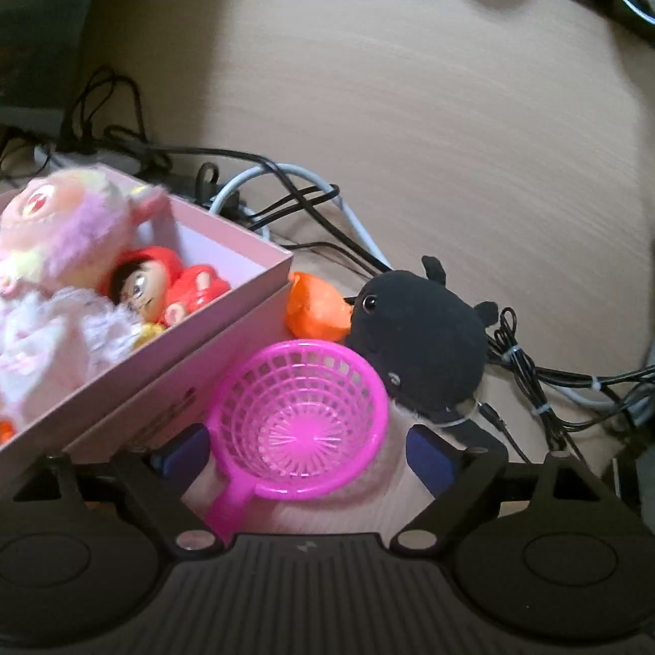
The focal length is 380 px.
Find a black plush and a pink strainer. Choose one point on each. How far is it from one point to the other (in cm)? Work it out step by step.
Black plush: pixel (414, 330), depth ≈ 19.5 cm
Pink strainer: pixel (297, 421), depth ≈ 14.3 cm
Offset across the image ≈ 7.2 cm
Depth offset = 19.5 − 14.3 = 5.2 cm
Straight-line distance = √(offset across the image² + depth offset²) = √(7.2² + 5.2²) = 8.9 cm
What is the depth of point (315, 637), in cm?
3.5
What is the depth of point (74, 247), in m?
0.15
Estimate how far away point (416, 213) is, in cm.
27.3
